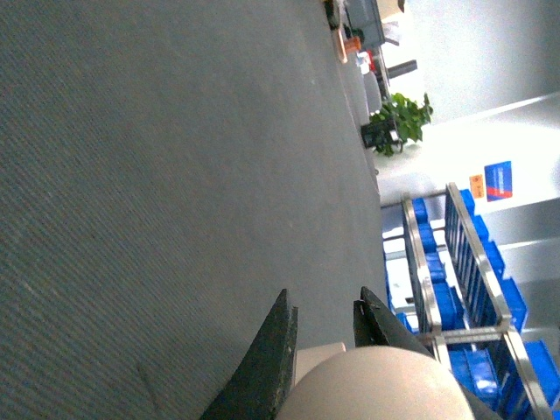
The actual distance between the surface at (326, 299) and the surface at (173, 242) is close to 30.8 cm.
The estimated depth of the surface at (136, 332) from the camera is 16.3 cm.
The surface at (173, 242) lies at roughly 19.8 cm from the camera.
The distance separating the surface at (221, 125) and the surface at (136, 332) is roughly 18.0 cm.
Seen from the camera, the surface at (48, 298) lies at a depth of 12.9 cm.
Seen from the camera, the surface at (326, 299) lies at a depth of 46.7 cm.
The surface at (221, 125) sits deeper in the scene than the surface at (176, 40), by 4.0 cm.
